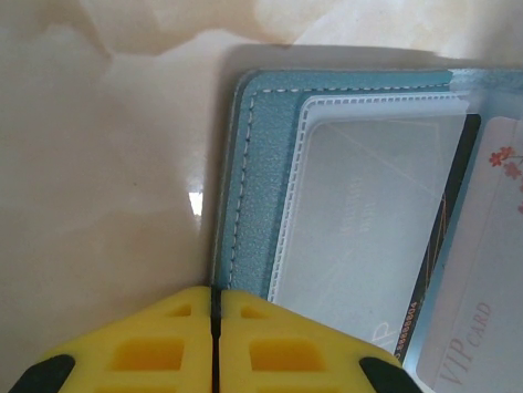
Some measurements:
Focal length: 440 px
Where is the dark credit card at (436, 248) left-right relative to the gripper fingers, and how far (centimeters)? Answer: right: 6.4 centimeters
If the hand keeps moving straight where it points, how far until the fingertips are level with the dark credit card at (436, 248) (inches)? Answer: 1.3 inches
